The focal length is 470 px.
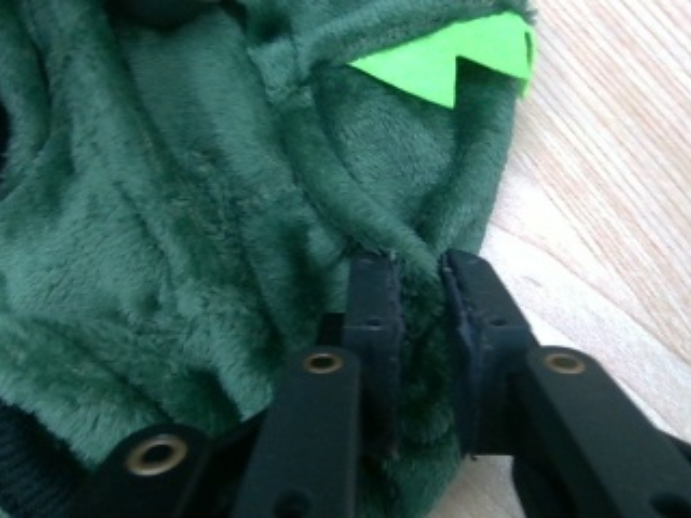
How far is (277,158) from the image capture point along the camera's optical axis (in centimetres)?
9.9

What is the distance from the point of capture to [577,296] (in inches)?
4.30

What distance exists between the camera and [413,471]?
0.08m

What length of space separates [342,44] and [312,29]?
10mm

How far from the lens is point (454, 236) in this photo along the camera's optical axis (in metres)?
0.09

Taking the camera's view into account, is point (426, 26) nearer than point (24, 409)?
No

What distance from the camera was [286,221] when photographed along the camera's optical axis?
0.318 ft

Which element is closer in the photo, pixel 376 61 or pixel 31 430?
pixel 31 430

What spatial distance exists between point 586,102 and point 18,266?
5.27 inches

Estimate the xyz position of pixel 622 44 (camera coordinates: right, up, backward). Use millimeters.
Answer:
(75, 58, -121)

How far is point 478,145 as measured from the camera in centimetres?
9.3

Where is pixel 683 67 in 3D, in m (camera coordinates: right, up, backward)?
(0.090, 0.051, -0.118)

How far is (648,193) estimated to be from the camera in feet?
0.37

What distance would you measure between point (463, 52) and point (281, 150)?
41 millimetres

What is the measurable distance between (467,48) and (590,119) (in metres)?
0.05

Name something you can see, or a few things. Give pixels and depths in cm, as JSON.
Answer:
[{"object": "bright green tag", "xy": [454, 57], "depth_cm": 8.8}]

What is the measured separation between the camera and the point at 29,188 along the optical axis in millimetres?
95
